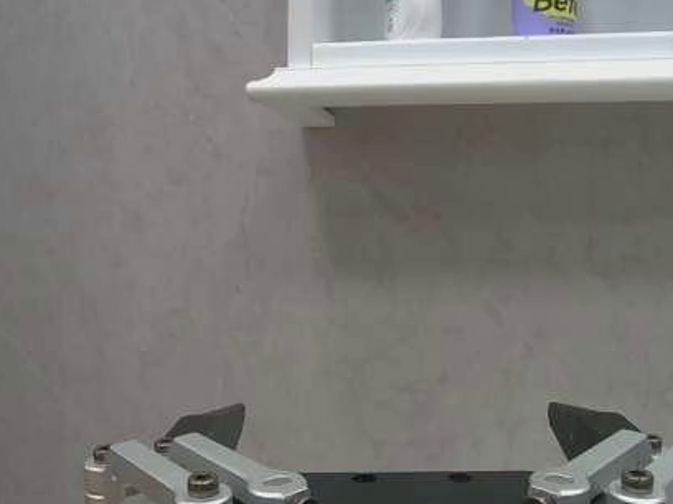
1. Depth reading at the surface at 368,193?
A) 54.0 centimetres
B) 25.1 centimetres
A
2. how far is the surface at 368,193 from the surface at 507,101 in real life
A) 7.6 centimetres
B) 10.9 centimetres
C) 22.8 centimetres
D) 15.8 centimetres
D
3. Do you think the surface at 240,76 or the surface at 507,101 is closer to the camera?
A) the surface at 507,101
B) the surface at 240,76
A
